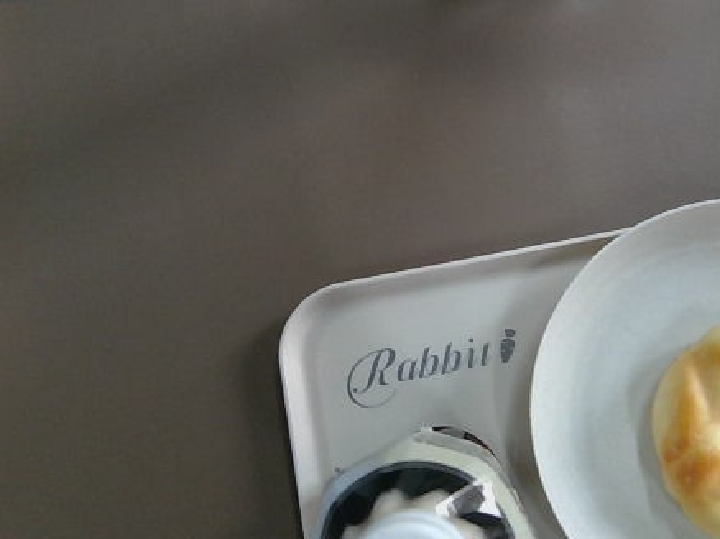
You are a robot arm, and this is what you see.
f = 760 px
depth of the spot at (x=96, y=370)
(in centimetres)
Close to 40.5 cm.
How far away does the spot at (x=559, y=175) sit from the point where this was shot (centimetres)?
About 38.9 cm from the camera.
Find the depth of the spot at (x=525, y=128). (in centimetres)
About 39.6 cm from the camera.
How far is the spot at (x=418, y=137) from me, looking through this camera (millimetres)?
Depth: 404 mm.
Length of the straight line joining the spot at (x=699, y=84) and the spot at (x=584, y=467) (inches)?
About 8.2 in.
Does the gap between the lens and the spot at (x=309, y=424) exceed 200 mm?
Yes.
